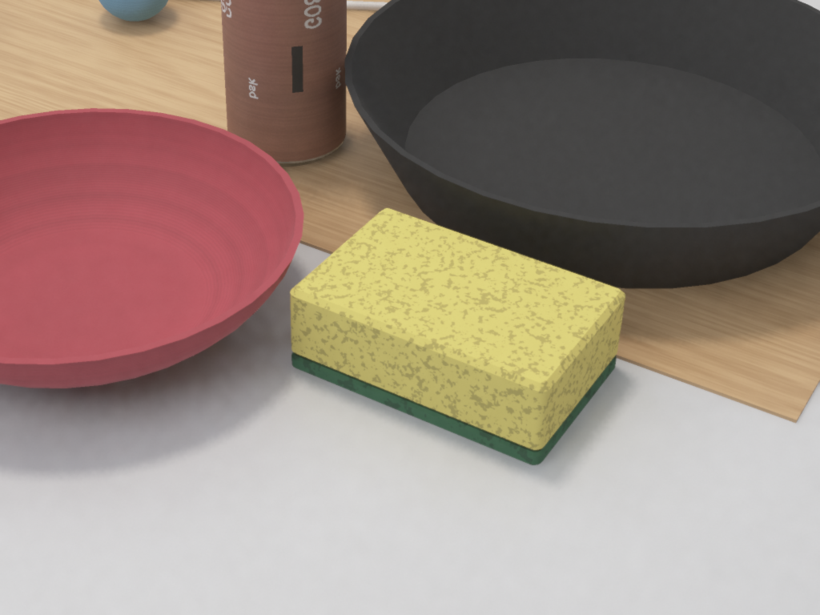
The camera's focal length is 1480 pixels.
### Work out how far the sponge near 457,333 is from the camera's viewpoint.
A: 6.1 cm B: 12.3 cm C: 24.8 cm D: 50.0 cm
D: 50.0 cm

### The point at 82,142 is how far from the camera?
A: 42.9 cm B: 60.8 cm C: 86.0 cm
B: 60.8 cm

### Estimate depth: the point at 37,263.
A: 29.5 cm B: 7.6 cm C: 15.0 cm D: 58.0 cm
D: 58.0 cm

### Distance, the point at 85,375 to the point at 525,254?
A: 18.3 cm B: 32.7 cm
A: 18.3 cm

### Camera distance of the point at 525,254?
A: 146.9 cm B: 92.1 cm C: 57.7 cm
C: 57.7 cm

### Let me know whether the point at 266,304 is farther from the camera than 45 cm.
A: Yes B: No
A: Yes

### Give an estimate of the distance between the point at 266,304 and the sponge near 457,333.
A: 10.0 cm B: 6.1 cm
A: 10.0 cm

